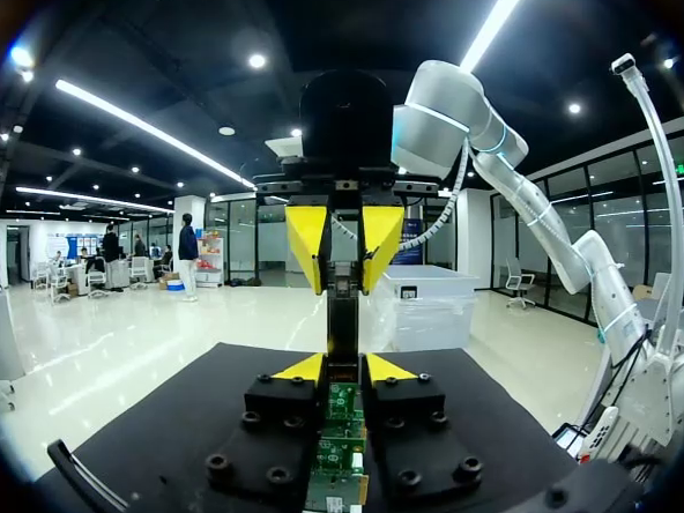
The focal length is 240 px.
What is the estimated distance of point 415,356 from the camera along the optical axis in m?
0.573

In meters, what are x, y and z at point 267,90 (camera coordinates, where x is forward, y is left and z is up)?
(2.155, 0.841, 1.844)

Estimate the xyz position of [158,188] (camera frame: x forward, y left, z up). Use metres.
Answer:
(4.832, 4.771, 1.789)

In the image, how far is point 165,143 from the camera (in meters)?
2.904

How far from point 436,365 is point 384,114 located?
549 mm

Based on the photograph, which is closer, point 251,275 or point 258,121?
point 258,121

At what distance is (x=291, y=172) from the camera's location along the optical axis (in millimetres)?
173

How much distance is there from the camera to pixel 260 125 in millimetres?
2916

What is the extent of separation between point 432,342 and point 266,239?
4743 mm

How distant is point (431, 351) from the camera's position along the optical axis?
593mm

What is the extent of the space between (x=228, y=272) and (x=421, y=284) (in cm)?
506.3

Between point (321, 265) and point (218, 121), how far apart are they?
354.8 cm

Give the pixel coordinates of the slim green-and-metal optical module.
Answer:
[340, 433]

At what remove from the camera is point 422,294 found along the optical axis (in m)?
2.195

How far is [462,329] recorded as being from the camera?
220.1 cm

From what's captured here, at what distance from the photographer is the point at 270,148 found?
3464 mm

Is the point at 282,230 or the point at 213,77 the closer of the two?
the point at 213,77

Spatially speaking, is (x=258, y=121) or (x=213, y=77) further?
(x=258, y=121)
